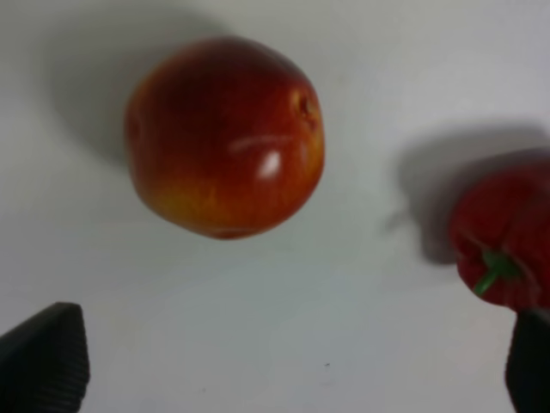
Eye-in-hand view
Q1. Estimate the left/right move needed to align the gripper with the fruit at (224, 124). Answer in cm.
A1. 2.0 left

Q2. In the end effector frame, what up/down move lines me up with the fruit at (224, 124)? Answer in cm.
A2. 3.8 up

